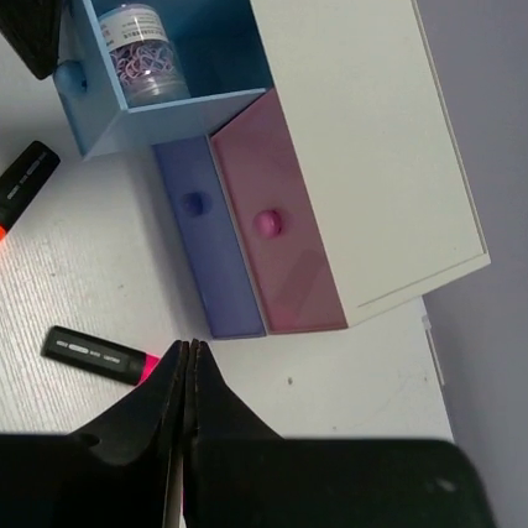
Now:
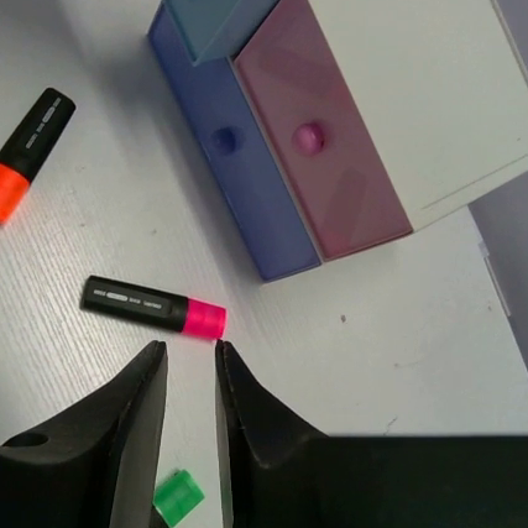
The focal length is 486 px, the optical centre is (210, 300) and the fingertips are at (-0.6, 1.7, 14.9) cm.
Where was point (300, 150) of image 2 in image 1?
[259, 232]
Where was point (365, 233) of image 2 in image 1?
[308, 317]
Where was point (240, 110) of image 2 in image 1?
[211, 182]
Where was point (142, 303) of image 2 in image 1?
[102, 357]
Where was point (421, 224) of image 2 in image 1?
[355, 320]
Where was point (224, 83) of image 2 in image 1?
[201, 154]
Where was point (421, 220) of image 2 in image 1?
[356, 317]
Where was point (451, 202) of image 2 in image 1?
[387, 302]
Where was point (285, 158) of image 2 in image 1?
[245, 234]
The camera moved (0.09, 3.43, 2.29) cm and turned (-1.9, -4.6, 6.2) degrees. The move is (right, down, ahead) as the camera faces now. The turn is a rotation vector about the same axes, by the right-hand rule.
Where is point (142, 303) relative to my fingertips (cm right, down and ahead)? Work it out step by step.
In image 1: (102, 357)
Lens distortion: small
Without the rotation = (102, 357) rotated by (1.9, 4.6, -6.2) degrees = (148, 349)
Shift in y = 349 - 303 = 46 px
Pixels from centre = 349 - 300 = 49 px
Depth = (focal length · move down - pixels from centre · move ahead) / shift = (486 · 3.43 - 49 · 2.29) / 46 = (1666.98 - 112.21) / 46 = 1554.77 / 46 = 33.8 cm
Right of the camera = (x - centre x) · depth / focal length = (142 - 210) · 33.8 / 486 = -4.7 cm
Down from the camera = (y - centre y) · depth / focal length = (303 - 300) · 33.8 / 486 = 0.2 cm
Offset = (right, down, depth) - fingertips = (-4.7, 0.2, 33.8) - (-0.6, 1.7, 14.9) = (-4.1, -1.5, 18.9) cm
Between the fingers? no
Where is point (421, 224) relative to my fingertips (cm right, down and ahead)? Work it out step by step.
In image 1: (355, 320)
Lens distortion: small
Without the rotation = (355, 320) rotated by (1.9, 4.6, -6.2) degrees = (399, 286)
Shift in y = 286 - 224 = 62 px
Pixels from centre = 286 - 300 = -14 px
Depth = (focal length · move down - pixels from centre · move ahead) / shift = (486 · 3.43 - (-14) · 2.29) / 62 = (1666.98 - (-32.06)) / 62 = 1699.04 / 62 = 27.4 cm
Right of the camera = (x - centre x) · depth / focal length = (421 - 210) · 27.4 / 486 = 11.9 cm
Down from the camera = (y - centre y) · depth / focal length = (224 - 300) · 27.4 / 486 = -4.3 cm
Offset = (right, down, depth) - fingertips = (11.9, -4.3, 27.4) - (-0.6, 1.7, 14.9) = (12.5, -6.0, 12.5) cm
Between the fingers? no
